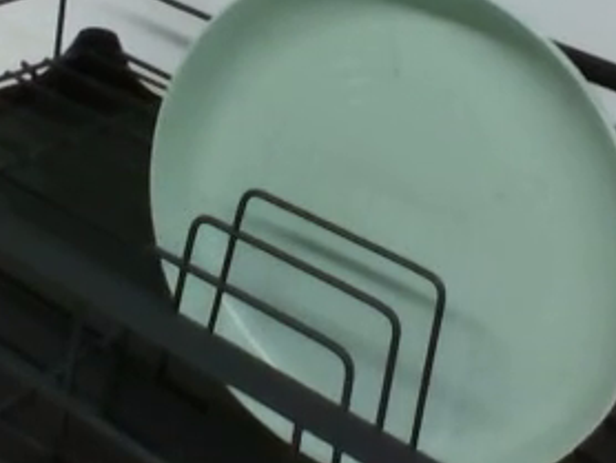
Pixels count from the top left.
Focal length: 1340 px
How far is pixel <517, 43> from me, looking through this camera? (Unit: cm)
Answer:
~43.4 cm
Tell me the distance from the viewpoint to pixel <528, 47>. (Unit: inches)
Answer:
~17.0 in
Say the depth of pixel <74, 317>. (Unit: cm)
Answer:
~52.1 cm
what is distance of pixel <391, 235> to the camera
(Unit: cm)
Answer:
~47.3 cm
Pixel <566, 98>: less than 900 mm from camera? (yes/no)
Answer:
yes
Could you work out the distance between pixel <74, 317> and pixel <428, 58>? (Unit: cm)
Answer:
~17.4 cm
